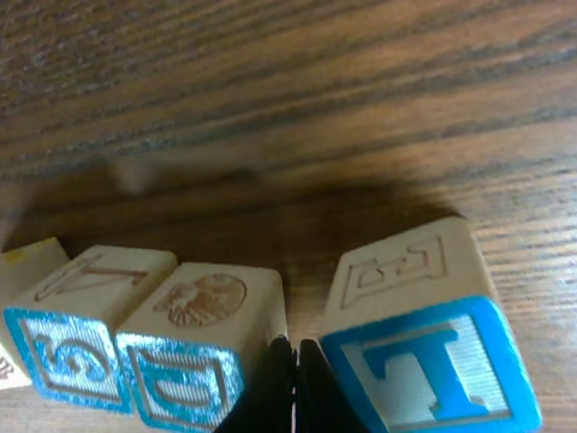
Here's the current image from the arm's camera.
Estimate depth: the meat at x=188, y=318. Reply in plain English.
The camera can't see the meat from here.
How far away does the point at x=489, y=318 sit from the point where this was shot? Reply in plain English.
It's about 6 centimeters away.
How far are the point at x=278, y=104 and the point at x=170, y=61 from each other? Reply in plain English.
3 centimeters or so.
More than 5.2 centimeters between the camera and the worktop at x=308, y=108?
yes
